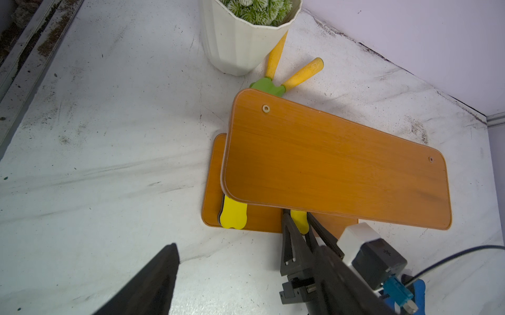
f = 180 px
- What's the z-distance of the yellow eraser seen at (234, 212) from the camera? Say it as you would aloud.
- two hundred fifty-three millimetres
- The yellow eraser seen at (234, 212) - right of the hand or not? Yes or no?
- no
